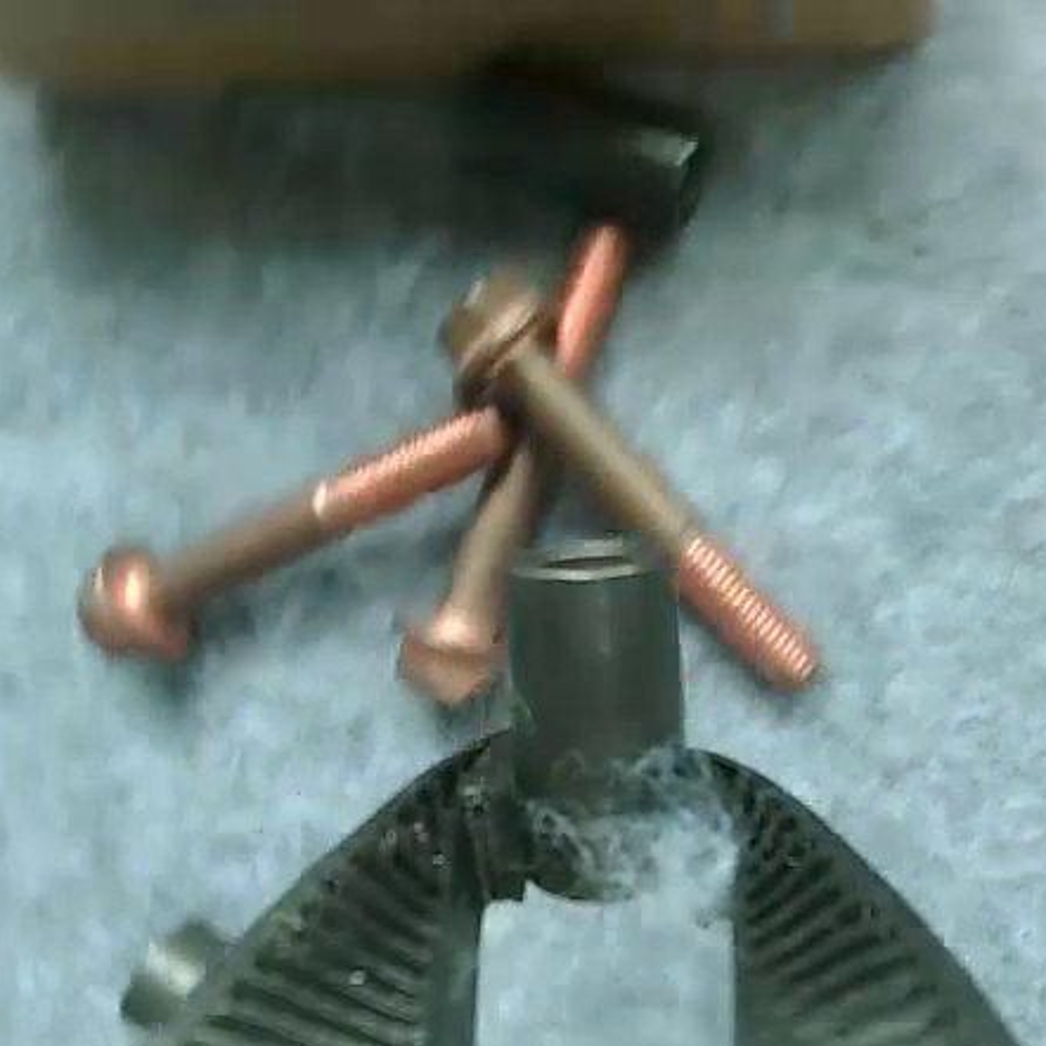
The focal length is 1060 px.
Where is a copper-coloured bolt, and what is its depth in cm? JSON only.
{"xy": [491, 332], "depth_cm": 15.0}
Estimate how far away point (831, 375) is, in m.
0.17
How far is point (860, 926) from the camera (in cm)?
9.5
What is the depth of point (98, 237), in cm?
18.3
